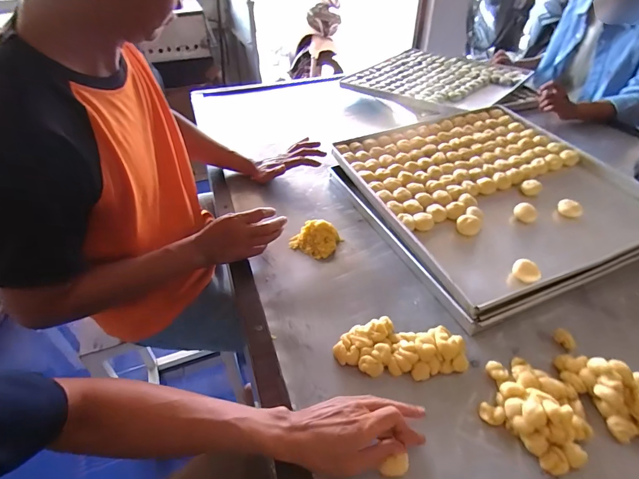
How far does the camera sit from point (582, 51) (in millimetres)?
1237

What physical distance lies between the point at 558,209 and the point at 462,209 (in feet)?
0.637

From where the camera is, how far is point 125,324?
0.682 metres

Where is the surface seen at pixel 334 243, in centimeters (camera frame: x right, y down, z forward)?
(2.8, 0.8, 68.1)

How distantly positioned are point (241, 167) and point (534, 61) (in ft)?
4.335

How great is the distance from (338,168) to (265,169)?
0.569 feet

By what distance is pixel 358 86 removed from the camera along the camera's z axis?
51.64 inches

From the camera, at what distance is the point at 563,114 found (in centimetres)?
110.7

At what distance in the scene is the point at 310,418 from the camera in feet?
1.288

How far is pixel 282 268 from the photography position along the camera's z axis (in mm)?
649

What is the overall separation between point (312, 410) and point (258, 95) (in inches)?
49.02

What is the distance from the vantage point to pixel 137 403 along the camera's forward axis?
0.367 meters

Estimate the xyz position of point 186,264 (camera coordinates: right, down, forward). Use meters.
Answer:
(-0.233, 0.044, 0.625)

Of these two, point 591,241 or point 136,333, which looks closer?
point 591,241

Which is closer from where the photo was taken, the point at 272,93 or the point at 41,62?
the point at 41,62

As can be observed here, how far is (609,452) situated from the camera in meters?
0.409

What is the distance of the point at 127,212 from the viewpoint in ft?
1.796

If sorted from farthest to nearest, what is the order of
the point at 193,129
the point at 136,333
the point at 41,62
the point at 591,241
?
the point at 193,129 → the point at 136,333 → the point at 591,241 → the point at 41,62

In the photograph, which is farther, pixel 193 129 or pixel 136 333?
pixel 193 129

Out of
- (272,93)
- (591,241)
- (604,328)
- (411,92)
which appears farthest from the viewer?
(272,93)

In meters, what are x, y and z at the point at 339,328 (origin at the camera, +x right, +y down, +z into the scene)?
(0.031, 0.137, 0.547)

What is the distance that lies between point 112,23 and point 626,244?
0.837 metres

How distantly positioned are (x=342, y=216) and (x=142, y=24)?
0.480 m
